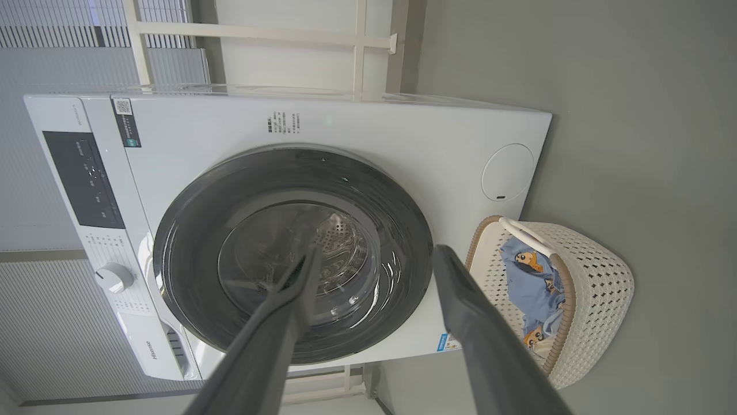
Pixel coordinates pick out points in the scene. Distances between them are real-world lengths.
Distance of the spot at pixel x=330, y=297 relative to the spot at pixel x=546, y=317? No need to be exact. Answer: around 0.39 m
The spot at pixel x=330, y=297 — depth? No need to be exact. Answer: around 0.61 m
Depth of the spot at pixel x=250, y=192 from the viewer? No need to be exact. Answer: around 0.41 m
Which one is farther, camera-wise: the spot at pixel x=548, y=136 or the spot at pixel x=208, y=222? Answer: the spot at pixel x=548, y=136
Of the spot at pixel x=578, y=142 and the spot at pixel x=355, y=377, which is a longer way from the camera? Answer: the spot at pixel x=355, y=377
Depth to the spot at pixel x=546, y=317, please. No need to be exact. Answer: around 0.40 m
